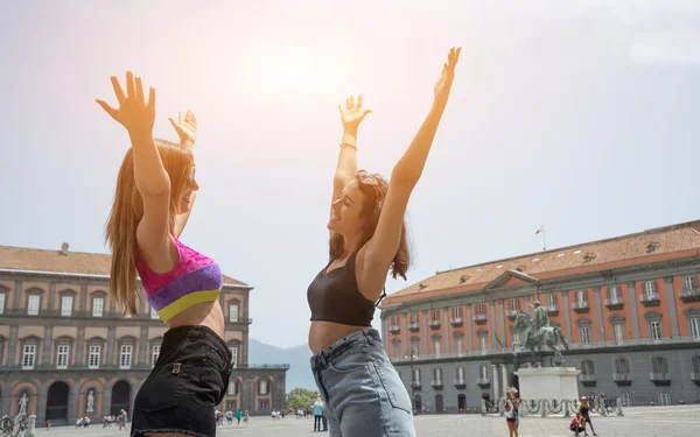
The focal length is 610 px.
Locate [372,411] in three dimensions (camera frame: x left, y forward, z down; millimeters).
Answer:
(-82, 2172, 695)

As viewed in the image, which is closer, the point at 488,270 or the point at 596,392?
the point at 596,392

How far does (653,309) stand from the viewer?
45625mm

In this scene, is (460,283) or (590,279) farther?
(460,283)

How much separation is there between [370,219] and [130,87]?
114 centimetres

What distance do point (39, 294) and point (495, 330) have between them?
39330 millimetres

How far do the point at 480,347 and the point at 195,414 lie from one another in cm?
5626

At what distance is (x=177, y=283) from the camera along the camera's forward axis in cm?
228

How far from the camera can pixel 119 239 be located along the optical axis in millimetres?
2303

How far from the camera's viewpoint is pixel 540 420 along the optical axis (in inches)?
946

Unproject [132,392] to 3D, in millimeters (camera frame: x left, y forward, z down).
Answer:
(18644, 51844, 14895)

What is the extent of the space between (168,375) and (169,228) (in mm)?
553

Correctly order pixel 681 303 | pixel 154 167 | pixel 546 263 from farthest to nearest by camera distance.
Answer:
1. pixel 546 263
2. pixel 681 303
3. pixel 154 167

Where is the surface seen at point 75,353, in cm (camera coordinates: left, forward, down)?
(2303, 5072, 1134)

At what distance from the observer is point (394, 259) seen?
270 centimetres

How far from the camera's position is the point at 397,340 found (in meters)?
63.0

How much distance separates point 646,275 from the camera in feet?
152

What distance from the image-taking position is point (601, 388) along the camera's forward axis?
46469 mm

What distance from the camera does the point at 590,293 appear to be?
161 ft

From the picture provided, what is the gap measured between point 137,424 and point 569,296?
172 feet

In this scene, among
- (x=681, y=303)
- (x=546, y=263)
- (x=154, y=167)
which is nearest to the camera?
(x=154, y=167)

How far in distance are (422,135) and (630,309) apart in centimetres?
4985

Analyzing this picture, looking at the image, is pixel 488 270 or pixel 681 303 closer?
pixel 681 303
